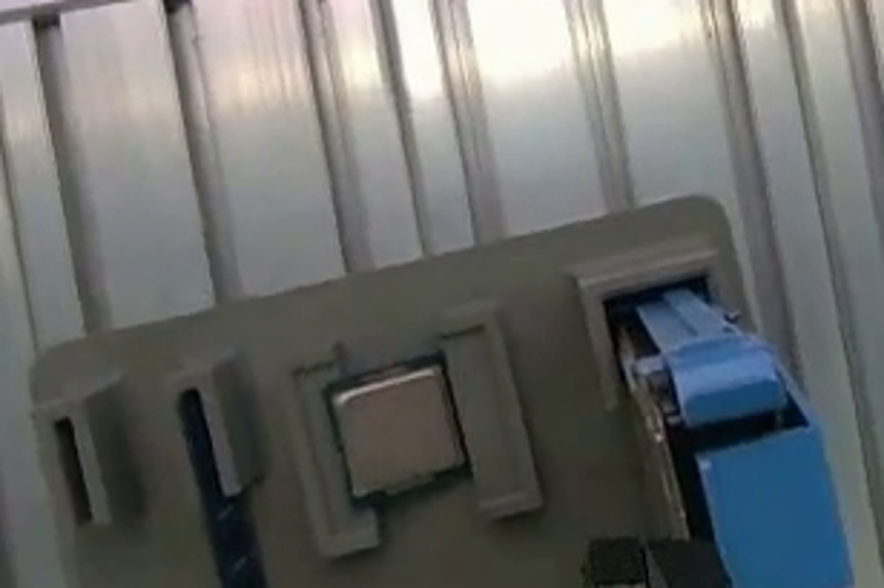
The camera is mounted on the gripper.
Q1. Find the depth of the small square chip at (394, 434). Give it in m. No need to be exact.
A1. Approximately 0.32 m

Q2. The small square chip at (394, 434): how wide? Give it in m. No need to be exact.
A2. Approximately 0.03 m

